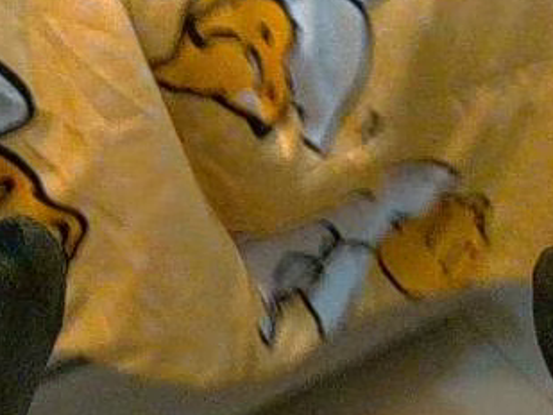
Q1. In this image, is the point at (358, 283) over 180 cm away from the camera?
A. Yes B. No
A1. B. No

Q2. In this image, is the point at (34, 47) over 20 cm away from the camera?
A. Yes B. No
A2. A. Yes

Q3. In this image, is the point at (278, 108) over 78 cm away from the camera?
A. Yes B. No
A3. B. No

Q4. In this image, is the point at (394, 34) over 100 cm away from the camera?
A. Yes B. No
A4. B. No

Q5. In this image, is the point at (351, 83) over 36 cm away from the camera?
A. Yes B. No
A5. A. Yes

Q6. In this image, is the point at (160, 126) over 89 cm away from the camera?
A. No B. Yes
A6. A. No

